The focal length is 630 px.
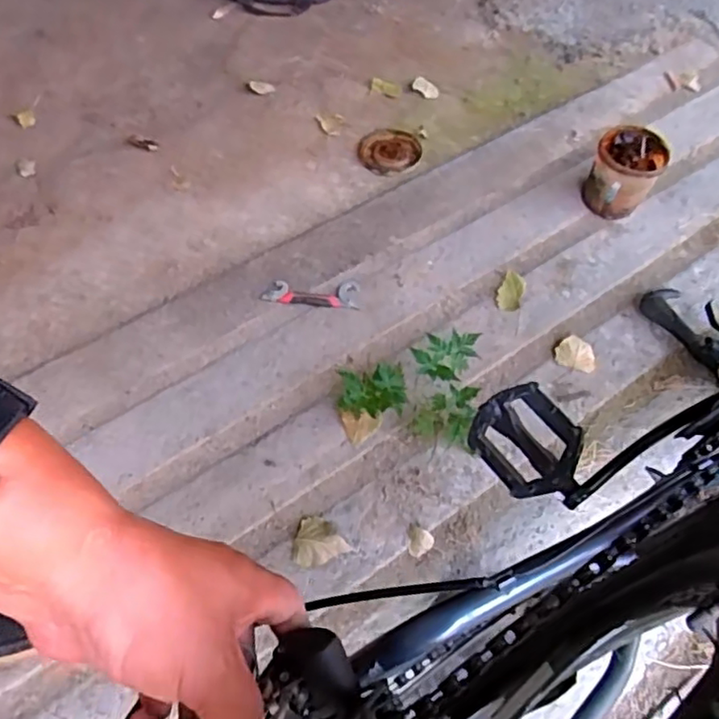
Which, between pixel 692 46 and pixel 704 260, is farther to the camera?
pixel 692 46

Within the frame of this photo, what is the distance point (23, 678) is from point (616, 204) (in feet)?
3.813

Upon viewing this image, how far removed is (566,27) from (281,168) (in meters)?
0.732

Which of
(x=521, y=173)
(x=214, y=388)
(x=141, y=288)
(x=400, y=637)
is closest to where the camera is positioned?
(x=400, y=637)

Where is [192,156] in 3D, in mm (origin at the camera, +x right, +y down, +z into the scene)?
(-342, -414, 1279)

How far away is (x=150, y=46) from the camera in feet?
4.665

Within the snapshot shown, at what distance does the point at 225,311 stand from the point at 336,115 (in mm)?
517

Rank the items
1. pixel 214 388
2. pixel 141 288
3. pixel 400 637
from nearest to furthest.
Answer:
pixel 400 637, pixel 214 388, pixel 141 288

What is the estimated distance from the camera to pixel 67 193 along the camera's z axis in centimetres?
121.5

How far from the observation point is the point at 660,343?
1037 mm

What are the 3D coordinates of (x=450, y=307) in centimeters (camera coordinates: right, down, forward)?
(15.7, -9.0, 108.1)

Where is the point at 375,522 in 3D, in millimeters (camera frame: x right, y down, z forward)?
(23, 240, 921)

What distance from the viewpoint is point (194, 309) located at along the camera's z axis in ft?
3.445

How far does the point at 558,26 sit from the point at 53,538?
154.0 cm

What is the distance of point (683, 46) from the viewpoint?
4.443ft

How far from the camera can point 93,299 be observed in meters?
1.078

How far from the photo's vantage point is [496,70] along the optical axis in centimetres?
135.6

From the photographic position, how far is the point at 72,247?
1141 mm

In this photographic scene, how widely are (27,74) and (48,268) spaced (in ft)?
2.071

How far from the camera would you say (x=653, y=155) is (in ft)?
3.522

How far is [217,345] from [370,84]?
0.717 metres

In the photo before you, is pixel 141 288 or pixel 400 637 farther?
pixel 141 288

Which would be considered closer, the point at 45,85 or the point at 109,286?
the point at 109,286
